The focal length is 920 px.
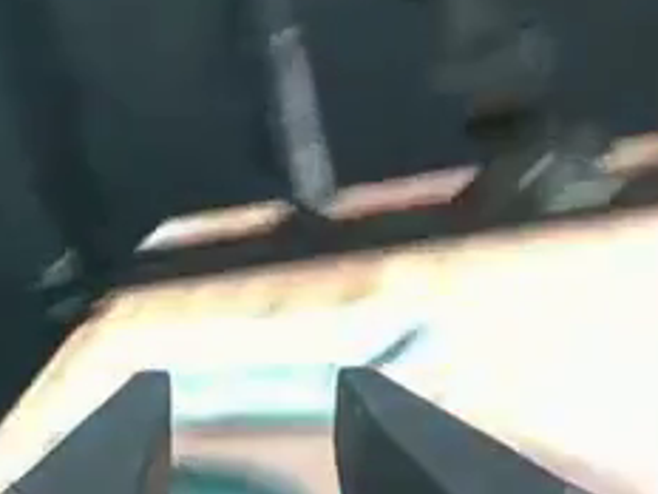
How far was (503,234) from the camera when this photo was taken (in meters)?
0.759

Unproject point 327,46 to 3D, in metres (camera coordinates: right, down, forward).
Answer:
(-0.009, -0.318, 1.487)

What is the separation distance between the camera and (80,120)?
5.184 feet

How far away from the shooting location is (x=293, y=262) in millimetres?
802

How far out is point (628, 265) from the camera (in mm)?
665

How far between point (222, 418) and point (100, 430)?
495 mm

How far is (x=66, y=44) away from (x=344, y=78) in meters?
0.480

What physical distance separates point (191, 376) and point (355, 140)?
95.1 centimetres

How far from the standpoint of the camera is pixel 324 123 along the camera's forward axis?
1524mm

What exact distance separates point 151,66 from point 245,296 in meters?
0.895

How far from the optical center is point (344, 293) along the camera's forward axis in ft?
2.340

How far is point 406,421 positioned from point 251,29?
1460 mm

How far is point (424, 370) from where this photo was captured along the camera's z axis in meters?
0.570

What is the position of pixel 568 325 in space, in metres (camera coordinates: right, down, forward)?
(0.142, 0.048, 0.598)

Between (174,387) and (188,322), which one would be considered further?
(188,322)

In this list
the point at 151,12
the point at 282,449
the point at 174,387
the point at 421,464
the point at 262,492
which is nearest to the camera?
the point at 421,464

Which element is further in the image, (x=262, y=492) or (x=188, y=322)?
(x=188, y=322)

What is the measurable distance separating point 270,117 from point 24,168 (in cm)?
47.0

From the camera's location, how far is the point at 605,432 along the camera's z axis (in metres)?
0.486

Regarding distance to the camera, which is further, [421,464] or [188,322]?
[188,322]

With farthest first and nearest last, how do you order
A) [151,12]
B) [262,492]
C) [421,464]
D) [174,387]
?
1. [151,12]
2. [174,387]
3. [262,492]
4. [421,464]

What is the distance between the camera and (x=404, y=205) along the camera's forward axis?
0.835 metres

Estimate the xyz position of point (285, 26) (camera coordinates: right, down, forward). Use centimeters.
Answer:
(-7.5, -35.1, 147.9)
